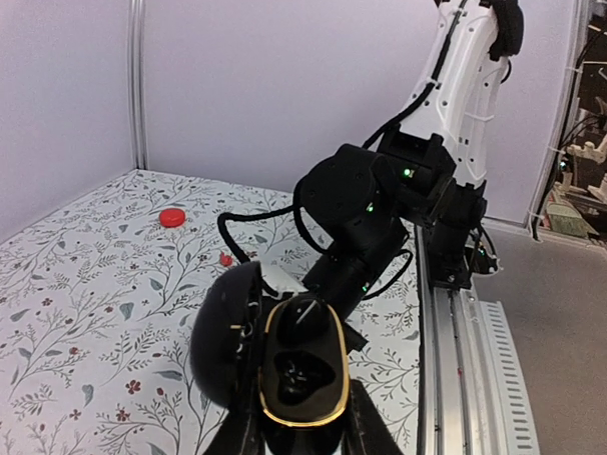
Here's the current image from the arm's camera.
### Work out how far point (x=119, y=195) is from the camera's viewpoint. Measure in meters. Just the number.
0.672

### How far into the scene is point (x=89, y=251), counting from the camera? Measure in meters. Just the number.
0.480

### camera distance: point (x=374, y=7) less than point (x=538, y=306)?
No.

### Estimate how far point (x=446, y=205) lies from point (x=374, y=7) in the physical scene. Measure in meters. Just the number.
0.505

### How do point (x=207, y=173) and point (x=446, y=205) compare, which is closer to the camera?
point (x=446, y=205)

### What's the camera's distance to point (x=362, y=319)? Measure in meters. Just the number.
0.410

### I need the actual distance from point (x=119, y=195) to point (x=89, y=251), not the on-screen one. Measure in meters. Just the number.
0.228

